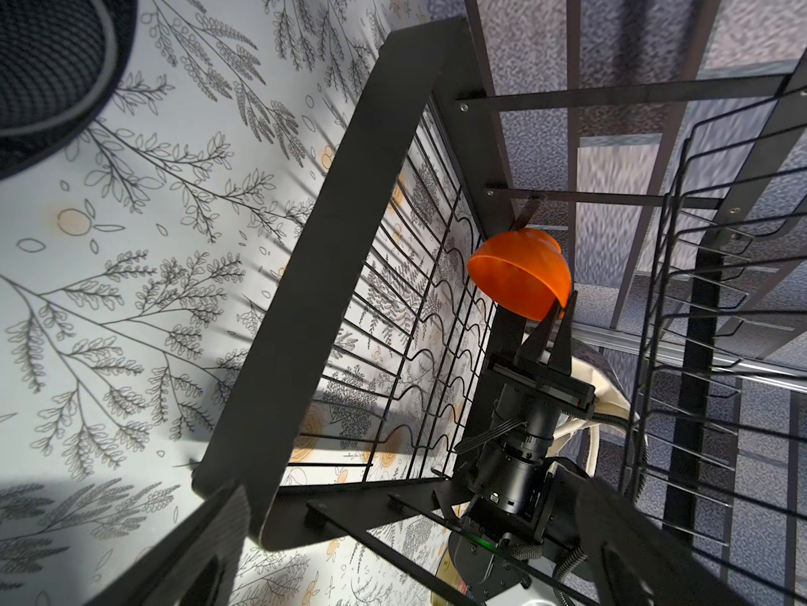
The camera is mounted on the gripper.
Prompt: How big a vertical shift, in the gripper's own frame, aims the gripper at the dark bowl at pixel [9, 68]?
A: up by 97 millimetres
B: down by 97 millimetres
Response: A

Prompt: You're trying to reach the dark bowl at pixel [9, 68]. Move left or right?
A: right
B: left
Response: B

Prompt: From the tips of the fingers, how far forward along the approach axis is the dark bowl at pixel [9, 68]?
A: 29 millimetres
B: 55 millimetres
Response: A

